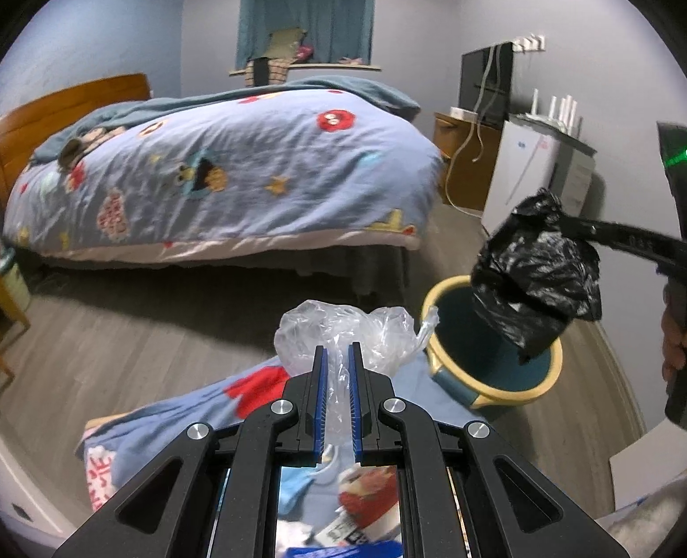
**Question:** Let me know the depth of the black bag. (in inches) Answer in a sentence. It may not be in the frame, in which case answer absent.
**Answer:** Along the camera's viewing axis, the black bag is 7.3 inches out.

**Question:** Where in the image can you see any bin? It may not be in the frame, in which case answer absent.
**Answer:** (538, 384)

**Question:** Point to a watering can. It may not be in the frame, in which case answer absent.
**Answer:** absent

